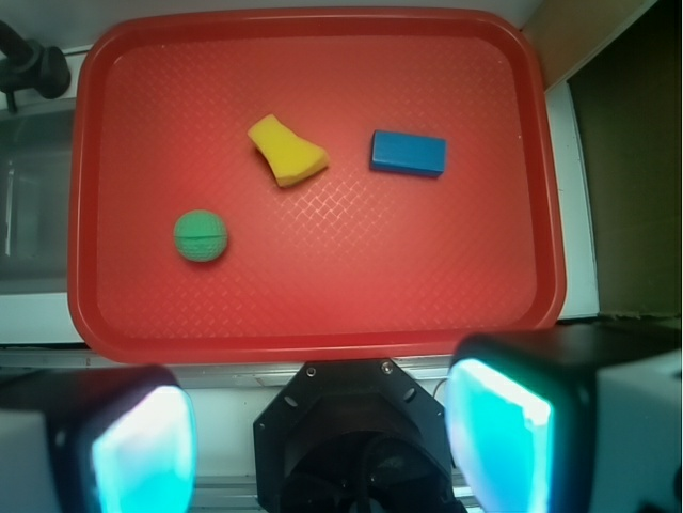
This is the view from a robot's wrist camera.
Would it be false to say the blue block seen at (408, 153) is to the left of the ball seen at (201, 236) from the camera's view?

yes

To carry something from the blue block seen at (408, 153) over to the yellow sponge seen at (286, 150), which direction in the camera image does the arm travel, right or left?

left

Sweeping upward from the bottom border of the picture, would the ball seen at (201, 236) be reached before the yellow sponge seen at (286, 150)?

yes

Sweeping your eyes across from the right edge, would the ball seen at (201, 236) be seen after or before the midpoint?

after

